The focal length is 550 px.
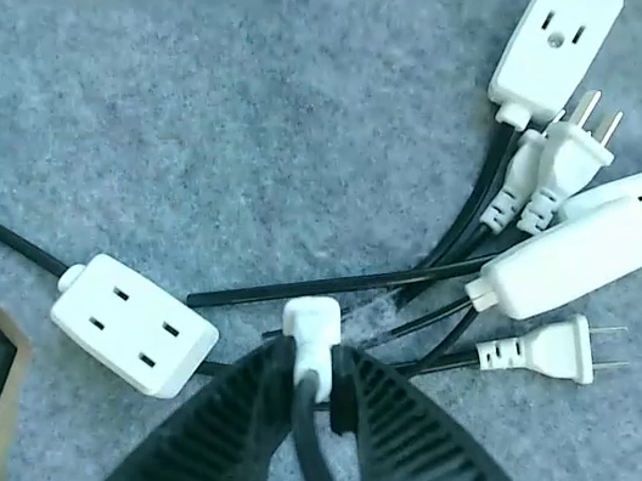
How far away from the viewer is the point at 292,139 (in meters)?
0.211

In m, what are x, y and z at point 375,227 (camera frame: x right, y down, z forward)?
(0.020, -0.005, 0.204)

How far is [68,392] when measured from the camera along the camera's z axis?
199mm

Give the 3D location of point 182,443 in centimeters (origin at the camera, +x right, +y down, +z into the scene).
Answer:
(-2.2, 3.3, 9.0)

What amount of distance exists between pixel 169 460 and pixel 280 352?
0.036 m

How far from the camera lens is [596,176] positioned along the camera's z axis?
0.204 m

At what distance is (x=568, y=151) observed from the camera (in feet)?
0.592

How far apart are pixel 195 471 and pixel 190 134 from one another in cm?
15.1

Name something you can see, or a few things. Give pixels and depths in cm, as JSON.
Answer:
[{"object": "long socket", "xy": [593, 248], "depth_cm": 16.9}]

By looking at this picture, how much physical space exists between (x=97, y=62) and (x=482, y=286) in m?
0.166

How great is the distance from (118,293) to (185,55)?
0.312 feet

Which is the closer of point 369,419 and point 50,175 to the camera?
point 369,419

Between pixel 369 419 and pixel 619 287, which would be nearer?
pixel 369 419

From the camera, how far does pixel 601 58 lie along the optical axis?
0.694 feet

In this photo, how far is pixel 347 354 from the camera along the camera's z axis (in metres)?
0.122

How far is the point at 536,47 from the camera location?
7.56 inches

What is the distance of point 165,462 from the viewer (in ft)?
0.285
